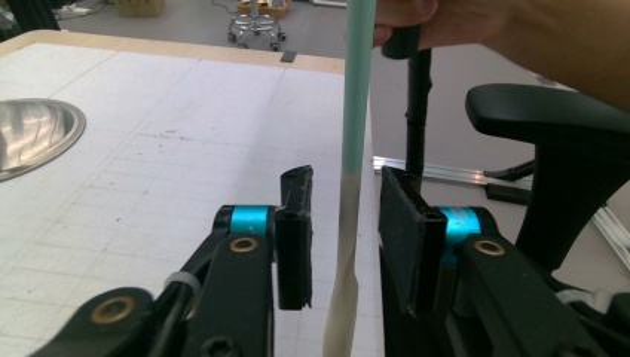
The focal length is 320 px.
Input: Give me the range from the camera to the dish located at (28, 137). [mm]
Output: 303 mm.
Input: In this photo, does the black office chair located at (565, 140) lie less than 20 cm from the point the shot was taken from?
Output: no
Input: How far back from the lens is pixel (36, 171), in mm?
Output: I'd say 278 mm.
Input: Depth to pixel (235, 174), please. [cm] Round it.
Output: It's about 29 cm away.
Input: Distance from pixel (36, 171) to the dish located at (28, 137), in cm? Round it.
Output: About 5 cm.
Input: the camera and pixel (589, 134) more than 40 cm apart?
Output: no
